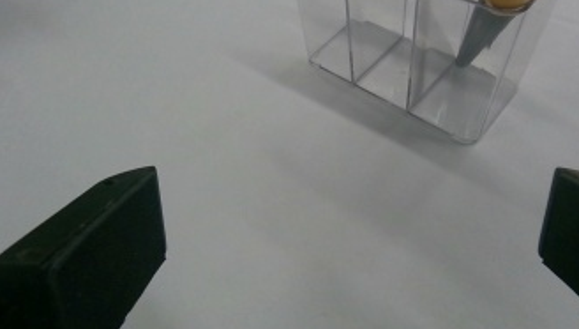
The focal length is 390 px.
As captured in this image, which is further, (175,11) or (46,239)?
(175,11)

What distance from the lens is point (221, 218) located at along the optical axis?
0.703 ft

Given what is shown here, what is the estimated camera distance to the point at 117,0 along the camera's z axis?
361 millimetres

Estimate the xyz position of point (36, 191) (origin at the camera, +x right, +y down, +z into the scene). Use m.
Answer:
(-0.159, 0.017, 0.251)

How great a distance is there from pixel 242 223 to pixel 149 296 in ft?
0.19

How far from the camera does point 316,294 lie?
181 millimetres

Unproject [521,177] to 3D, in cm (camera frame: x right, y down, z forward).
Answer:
(12.1, 0.7, 19.2)

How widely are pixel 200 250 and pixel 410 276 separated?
108 mm

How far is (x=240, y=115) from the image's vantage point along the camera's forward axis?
0.831 feet

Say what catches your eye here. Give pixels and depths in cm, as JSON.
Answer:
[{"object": "organiser", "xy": [320, 11], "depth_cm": 21.7}]

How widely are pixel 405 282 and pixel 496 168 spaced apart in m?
0.08

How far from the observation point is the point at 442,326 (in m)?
0.16

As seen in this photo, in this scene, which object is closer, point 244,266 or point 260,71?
point 244,266

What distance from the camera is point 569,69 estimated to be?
0.22m

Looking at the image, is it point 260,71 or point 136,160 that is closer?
point 136,160

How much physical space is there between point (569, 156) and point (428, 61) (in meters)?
0.09

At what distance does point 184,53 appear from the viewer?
0.985 feet

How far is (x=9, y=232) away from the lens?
0.779 ft
